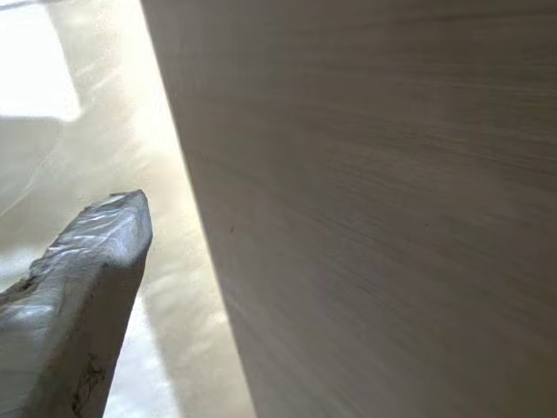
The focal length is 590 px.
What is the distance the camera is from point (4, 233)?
507 mm

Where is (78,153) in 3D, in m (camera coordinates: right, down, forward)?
(-0.169, -0.047, 0.515)

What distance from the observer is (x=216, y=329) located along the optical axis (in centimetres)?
59.9

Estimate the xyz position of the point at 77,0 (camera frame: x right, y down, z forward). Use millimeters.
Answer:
(-159, -166, 491)

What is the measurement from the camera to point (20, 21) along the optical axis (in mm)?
480

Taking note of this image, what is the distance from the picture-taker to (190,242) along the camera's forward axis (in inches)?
22.47

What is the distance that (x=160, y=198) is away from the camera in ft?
1.808

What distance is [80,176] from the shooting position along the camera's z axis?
1.705 feet

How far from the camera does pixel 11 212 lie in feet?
1.659

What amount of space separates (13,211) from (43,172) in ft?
0.134

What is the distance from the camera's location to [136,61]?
51.7 cm

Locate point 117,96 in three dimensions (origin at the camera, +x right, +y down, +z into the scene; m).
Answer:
(-0.136, -0.095, 0.516)

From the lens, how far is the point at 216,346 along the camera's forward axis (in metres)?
0.601
